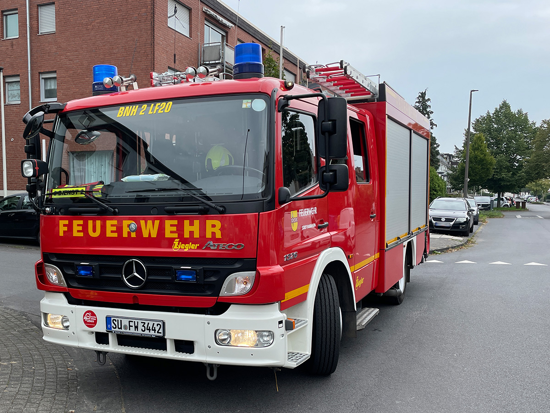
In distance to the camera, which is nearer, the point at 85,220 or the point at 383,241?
the point at 85,220

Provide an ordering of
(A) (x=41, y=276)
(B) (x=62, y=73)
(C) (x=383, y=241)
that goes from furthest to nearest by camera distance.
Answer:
(B) (x=62, y=73), (C) (x=383, y=241), (A) (x=41, y=276)

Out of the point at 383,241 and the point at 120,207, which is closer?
the point at 120,207

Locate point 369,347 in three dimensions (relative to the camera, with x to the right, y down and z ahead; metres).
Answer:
(1.02, 1.52, 5.36)

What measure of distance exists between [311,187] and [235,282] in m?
1.07

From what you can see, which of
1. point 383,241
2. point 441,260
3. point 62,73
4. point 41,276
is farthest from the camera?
point 62,73

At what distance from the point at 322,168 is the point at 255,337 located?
4.37 feet

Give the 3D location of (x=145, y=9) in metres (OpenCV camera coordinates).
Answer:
(-4.47, -6.81, 17.17)

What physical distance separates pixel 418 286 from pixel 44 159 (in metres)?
6.83

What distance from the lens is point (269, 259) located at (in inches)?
132

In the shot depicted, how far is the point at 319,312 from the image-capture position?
4125mm

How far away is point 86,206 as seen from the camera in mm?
3744

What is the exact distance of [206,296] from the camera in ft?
11.2

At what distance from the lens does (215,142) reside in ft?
11.8

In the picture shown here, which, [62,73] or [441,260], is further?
[62,73]

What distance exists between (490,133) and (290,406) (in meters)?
55.4

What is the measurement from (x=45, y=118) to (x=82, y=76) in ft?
51.9

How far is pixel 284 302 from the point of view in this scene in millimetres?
3494

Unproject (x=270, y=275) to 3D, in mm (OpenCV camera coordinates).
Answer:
(-32, 457, 3301)

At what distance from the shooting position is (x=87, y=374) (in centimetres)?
447

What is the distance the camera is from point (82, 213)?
375 cm

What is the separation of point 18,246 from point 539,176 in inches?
1938

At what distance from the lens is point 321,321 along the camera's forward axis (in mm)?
4125
